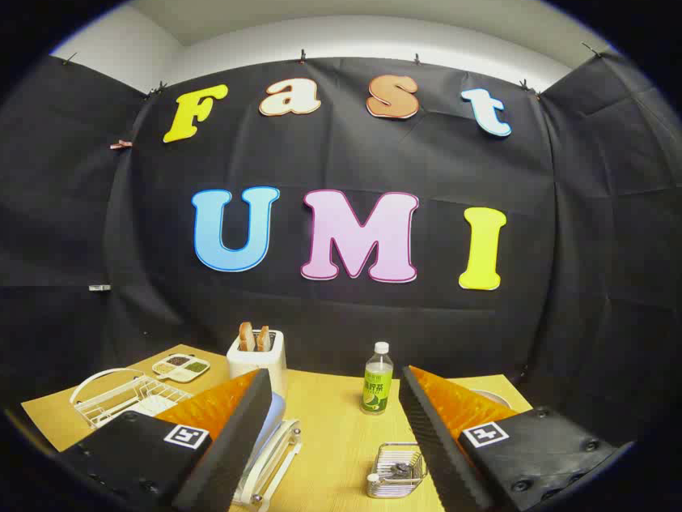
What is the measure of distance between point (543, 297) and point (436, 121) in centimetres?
82.9

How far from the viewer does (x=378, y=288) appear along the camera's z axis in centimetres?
76.3

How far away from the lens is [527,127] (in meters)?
0.763

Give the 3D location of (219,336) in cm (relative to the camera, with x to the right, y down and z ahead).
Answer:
(-40.8, 30.7, 78.4)

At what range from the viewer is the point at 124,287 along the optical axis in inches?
30.22

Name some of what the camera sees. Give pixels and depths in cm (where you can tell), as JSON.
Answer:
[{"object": "white toaster", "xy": [257, 357], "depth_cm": 49.2}, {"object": "pale blue plate", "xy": [278, 414]}, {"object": "green-labelled bottle", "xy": [377, 379], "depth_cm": 47.6}, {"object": "small divided dish", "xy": [181, 367], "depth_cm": 60.2}, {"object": "small wire basket", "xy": [395, 472]}, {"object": "white dish rack", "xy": [131, 401]}]

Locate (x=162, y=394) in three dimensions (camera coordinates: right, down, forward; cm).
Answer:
(-43.6, 38.1, 44.4)

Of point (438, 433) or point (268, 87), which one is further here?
point (268, 87)

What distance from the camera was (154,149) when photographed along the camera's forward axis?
0.794m

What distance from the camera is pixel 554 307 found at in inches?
28.50

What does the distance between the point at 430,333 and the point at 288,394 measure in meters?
0.471

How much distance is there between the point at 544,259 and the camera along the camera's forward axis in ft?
2.523

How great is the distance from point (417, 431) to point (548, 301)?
101.2cm

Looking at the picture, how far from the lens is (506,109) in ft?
2.505

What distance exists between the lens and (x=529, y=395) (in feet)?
2.306

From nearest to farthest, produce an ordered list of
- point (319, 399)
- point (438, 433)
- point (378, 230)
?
point (438, 433)
point (319, 399)
point (378, 230)

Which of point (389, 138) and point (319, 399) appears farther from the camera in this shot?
point (389, 138)

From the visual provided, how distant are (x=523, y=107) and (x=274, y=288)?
132.7cm
